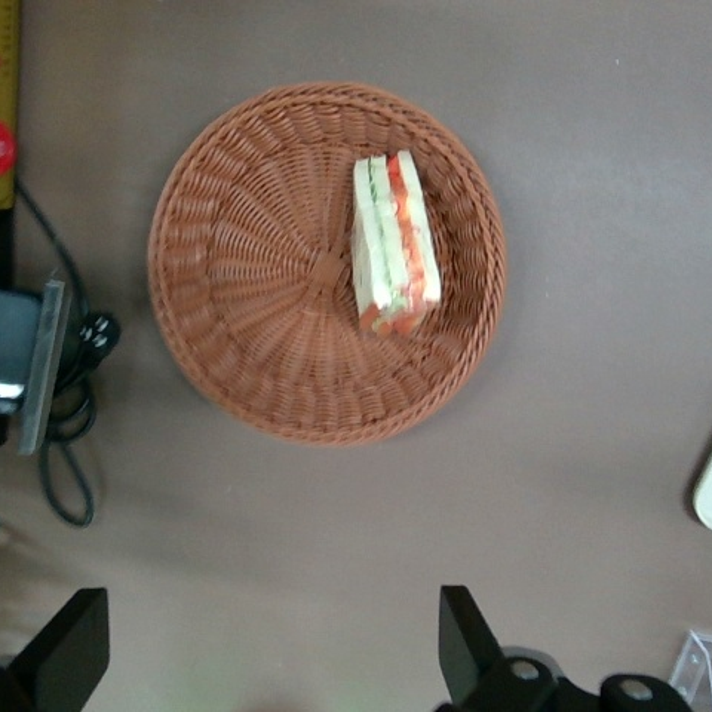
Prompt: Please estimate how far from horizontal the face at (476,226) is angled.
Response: about 61°

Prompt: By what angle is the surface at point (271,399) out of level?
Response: about 45°

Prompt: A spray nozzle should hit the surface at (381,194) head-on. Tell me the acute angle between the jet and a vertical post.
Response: about 46°

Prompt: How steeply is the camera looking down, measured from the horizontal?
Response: about 77°

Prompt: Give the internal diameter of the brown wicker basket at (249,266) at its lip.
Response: about 27.4 centimetres

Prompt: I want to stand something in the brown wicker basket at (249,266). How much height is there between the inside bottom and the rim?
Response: about 4.1 centimetres

